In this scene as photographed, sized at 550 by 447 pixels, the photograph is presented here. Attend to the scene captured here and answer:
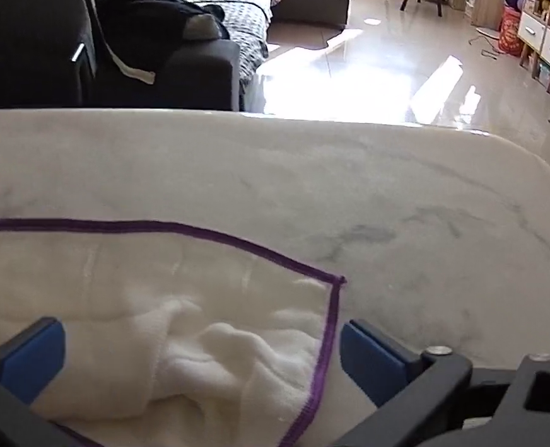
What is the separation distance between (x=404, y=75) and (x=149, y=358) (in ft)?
8.15

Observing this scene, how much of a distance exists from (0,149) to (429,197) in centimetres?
34.9

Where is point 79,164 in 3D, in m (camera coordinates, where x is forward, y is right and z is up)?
(0.336, -0.149, 0.045)

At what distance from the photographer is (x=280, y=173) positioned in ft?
1.12

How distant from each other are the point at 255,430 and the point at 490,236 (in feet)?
0.69

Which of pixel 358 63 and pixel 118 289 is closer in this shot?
pixel 118 289

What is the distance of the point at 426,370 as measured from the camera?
0.308ft

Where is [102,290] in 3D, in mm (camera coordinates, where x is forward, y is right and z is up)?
(186, -71, -29)

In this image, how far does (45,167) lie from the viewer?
33.1cm

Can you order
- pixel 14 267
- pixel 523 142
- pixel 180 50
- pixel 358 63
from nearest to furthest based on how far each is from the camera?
pixel 14 267
pixel 180 50
pixel 523 142
pixel 358 63

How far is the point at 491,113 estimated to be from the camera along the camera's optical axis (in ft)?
7.02

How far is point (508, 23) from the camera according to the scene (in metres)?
2.89

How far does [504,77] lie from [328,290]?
2846 millimetres

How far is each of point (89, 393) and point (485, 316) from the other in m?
0.21

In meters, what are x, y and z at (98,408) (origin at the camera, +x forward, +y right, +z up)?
(0.172, -0.070, -0.077)

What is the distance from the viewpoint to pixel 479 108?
85.26 inches

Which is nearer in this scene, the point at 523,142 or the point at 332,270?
the point at 332,270

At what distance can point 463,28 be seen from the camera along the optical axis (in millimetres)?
3355

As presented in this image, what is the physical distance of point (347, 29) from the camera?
2.92m

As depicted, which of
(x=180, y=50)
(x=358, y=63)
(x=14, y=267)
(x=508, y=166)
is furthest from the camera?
(x=358, y=63)

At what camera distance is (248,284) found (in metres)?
0.25

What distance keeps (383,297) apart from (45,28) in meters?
0.93

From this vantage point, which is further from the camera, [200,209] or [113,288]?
[200,209]
